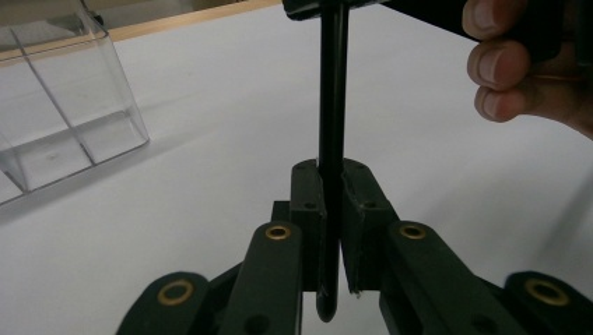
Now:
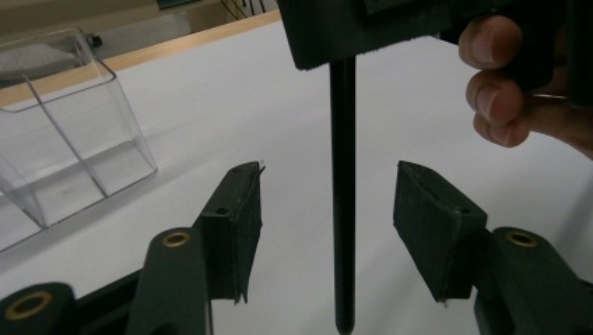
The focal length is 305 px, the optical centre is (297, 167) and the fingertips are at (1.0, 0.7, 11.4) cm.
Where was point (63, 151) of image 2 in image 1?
[53, 117]
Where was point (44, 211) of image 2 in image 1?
[27, 175]
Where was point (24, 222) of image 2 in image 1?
[5, 185]
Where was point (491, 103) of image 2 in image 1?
[495, 64]
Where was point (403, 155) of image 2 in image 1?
[404, 142]
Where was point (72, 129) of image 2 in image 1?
[63, 95]
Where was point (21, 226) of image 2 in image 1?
[2, 189]
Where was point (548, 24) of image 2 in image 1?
out of view
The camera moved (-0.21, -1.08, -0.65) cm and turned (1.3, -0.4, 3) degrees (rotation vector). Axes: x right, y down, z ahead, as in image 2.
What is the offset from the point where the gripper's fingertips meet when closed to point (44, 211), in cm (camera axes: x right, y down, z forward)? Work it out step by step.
Same point in image 1: (27, 175)
Lens distortion: small
Without the rotation = (27, 175) rotated by (-1.3, 0.4, -3) degrees = (31, 196)
Parallax in y = 196 − 211 = -15 px
Pixels from centre = 196 − 167 = 29 px
Depth = (focal length × move down − pixels from centre × move ahead) / parallax = (305 × (-1.08) − 29 × (-0.65)) / (-15) = (-329.4 − (-18.85)) / (-15) = -310.55 / (-15) = 20.7 cm
Right of the camera ≈ -17.4 cm
Down from the camera ≈ 3.0 cm
From the fingertips = (right, down, depth) − fingertips = (-17.4, 3.0, 20.7) − (1.0, 0.7, 11.4) = (-18.4, 2.3, 9.3) cm
If I closed now, would that point be between the fingertips? no
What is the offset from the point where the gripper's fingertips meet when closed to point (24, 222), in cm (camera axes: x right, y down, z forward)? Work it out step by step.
Same point in image 1: (5, 185)
Lens distortion: small
Without the rotation = (5, 185) rotated by (-1.3, 0.4, -3) degrees = (10, 207)
Parallax in y = 207 − 222 = -15 px
Pixels from centre = 207 − 167 = 40 px
Depth = (focal length × move down − pixels from centre × move ahead) / parallax = (305 × (-1.08) − 40 × (-0.65)) / (-15) = (-329.4 − (-26)) / (-15) = -303.4 / (-15) = 20.2 cm
Right of the camera ≈ -18.3 cm
Down from the camera ≈ 3.7 cm
From the fingertips = (right, down, depth) − fingertips = (-18.3, 3.7, 20.2) − (1.0, 0.7, 11.4) = (-19.3, 3.0, 8.8) cm
If I closed now, would that point be between the fingertips? no
